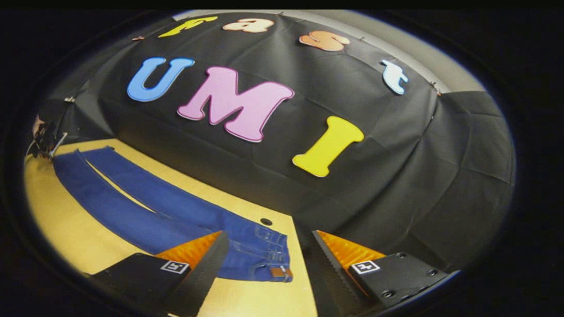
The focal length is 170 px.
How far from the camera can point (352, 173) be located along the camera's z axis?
651 mm

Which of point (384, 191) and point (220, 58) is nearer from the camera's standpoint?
point (220, 58)

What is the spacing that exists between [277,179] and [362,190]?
396 millimetres

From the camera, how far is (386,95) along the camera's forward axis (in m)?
0.568

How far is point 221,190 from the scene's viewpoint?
654 mm

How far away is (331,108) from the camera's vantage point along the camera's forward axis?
568 mm

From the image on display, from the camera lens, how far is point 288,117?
1.851 feet

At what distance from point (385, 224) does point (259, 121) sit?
864 mm

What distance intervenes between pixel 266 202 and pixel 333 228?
385 millimetres

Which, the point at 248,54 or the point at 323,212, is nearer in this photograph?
the point at 248,54

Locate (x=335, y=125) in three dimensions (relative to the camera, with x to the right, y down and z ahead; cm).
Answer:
(20.2, -14.1, 58.3)

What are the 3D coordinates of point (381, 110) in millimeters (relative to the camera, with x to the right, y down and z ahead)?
(424, -238, 584)

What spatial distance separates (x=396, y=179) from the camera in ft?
2.184

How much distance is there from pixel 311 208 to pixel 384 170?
39.8cm

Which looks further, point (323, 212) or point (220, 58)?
point (323, 212)

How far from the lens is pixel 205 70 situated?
493 mm

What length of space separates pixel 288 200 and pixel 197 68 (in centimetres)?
72.5

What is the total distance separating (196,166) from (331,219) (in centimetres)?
67.0

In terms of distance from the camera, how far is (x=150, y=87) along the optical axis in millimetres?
481

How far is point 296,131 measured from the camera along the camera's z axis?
0.584m

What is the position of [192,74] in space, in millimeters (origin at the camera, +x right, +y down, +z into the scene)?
(-329, -377, 488)
